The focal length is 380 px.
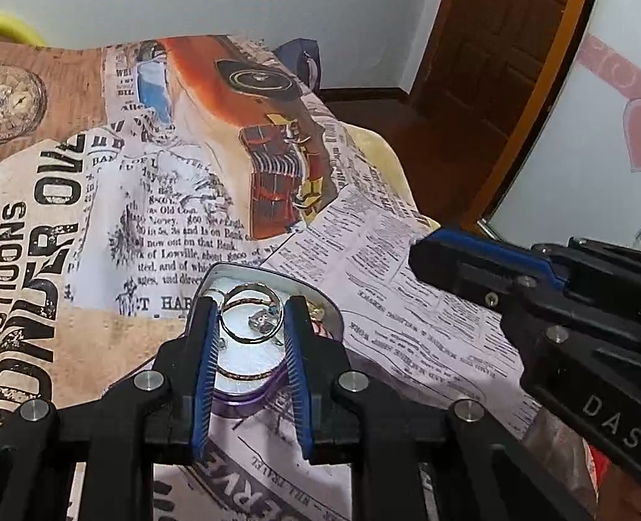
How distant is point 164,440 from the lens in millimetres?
66

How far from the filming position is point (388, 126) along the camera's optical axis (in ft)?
6.143

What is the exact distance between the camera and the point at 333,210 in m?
0.364

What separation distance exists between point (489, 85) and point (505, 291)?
6.276 feet

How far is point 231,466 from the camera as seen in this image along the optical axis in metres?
0.187

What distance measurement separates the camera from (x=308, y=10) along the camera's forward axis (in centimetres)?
136.7

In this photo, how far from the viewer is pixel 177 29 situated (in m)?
1.112

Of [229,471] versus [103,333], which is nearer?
[229,471]

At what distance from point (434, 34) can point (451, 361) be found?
203.6cm

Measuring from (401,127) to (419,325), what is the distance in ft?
5.992

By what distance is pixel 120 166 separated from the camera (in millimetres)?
273

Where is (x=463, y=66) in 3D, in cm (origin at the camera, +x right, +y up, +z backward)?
(78.8, 96.6, -170.5)

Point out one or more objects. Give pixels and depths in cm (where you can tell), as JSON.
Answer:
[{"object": "bedspread", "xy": [5, 248], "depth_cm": 21.2}, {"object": "heart-shaped tin", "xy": [330, 307], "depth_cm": 24.6}, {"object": "thin ring", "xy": [253, 320]}]

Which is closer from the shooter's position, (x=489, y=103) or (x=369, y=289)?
(x=369, y=289)

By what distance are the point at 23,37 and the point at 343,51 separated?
1419mm

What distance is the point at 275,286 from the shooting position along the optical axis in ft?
0.824

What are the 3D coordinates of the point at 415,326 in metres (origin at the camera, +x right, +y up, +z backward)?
(0.074, -0.051, -0.285)

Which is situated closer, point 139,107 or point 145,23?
point 139,107
